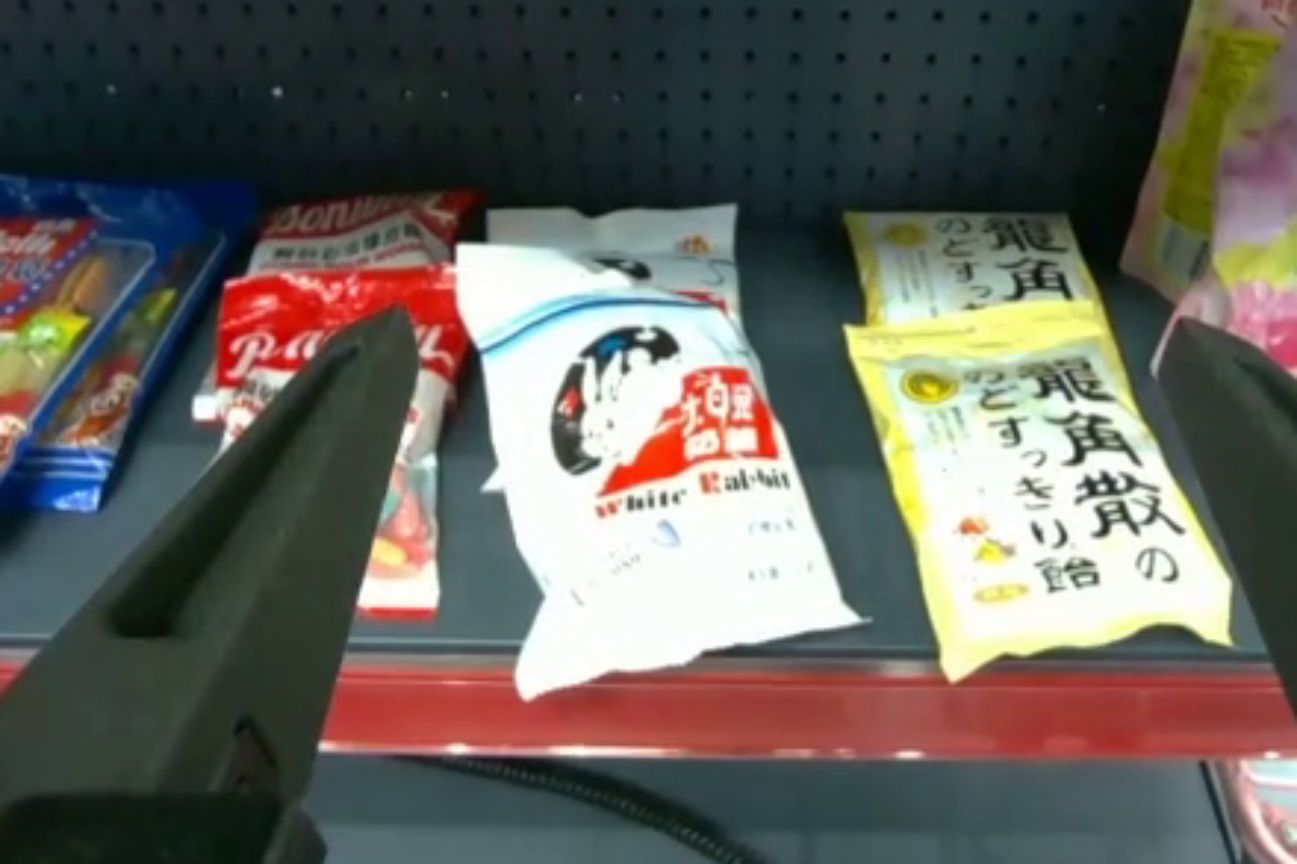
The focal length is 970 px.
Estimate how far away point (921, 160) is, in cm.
48.0
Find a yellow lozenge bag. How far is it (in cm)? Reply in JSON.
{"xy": [1062, 547], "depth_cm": 35.0}
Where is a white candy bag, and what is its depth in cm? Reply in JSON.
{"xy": [670, 544], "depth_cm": 32.9}
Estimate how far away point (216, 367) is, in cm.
40.2
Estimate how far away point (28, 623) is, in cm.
34.1
